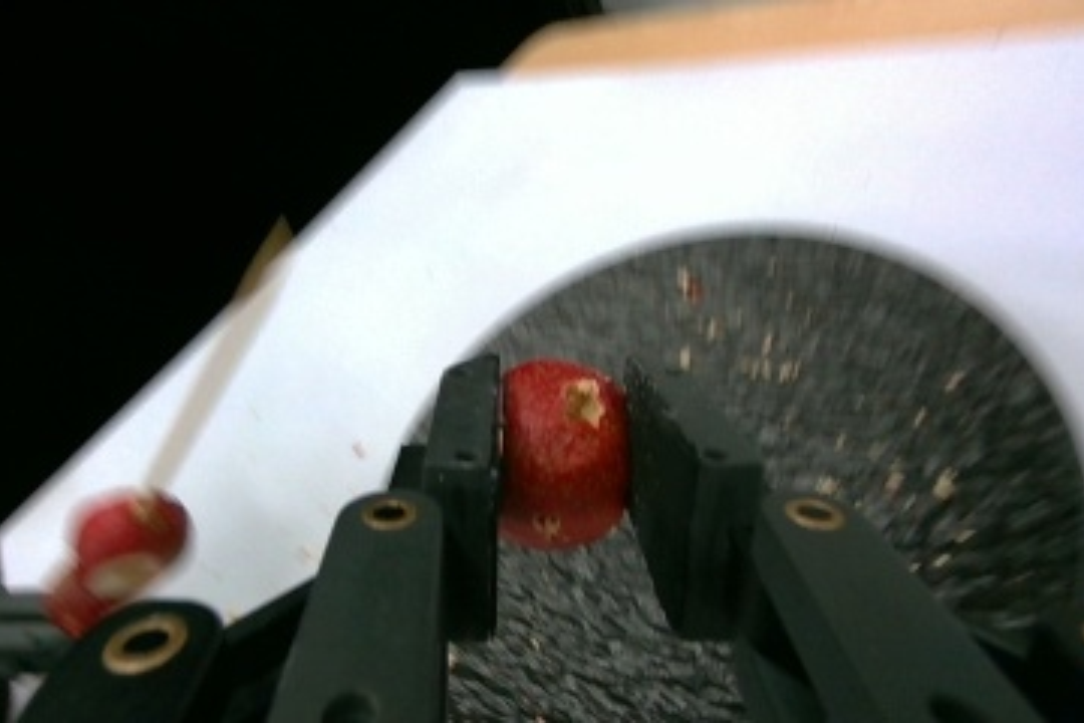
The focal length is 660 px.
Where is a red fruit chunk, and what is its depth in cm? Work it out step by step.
Position in the image: (564, 402)
Edge pixels: (563, 547), (567, 363)
Size in pixels = √((567 - 563)² + (547 - 363)²) = 184 px
True size ≈ 2.9 cm
Distance from the camera = focal length · true size / size in pixels = 660 · 2.9 / 184 = 10.4 cm
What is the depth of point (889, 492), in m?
0.17
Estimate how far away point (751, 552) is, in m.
0.07
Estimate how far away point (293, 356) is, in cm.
41.9
